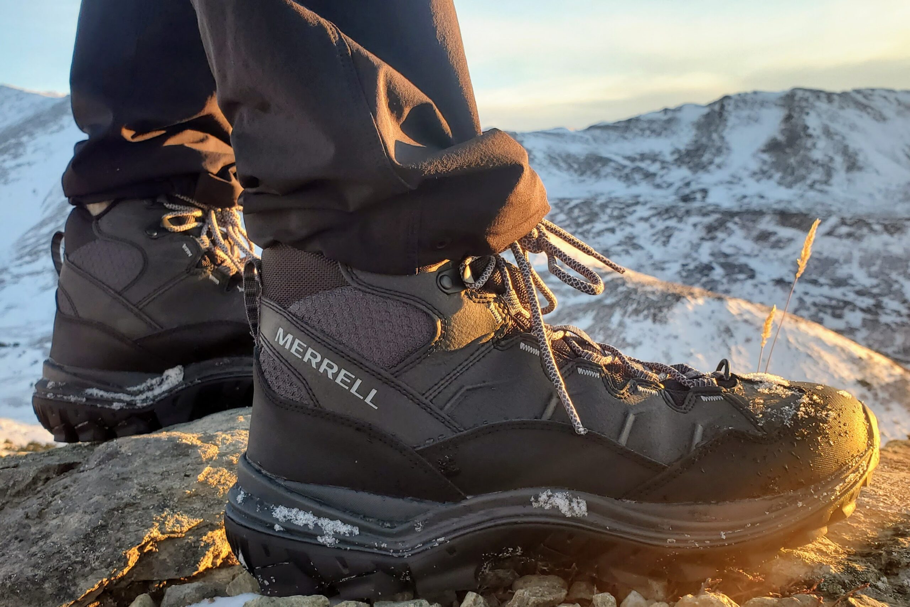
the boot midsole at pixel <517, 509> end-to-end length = 28.8 cm
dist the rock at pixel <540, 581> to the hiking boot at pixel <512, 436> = 6.8 cm
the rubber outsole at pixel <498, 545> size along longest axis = 27.6 cm
